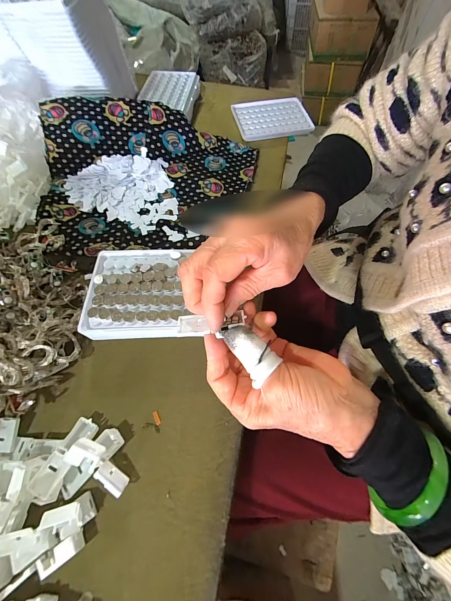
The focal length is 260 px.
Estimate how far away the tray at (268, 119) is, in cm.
47.2
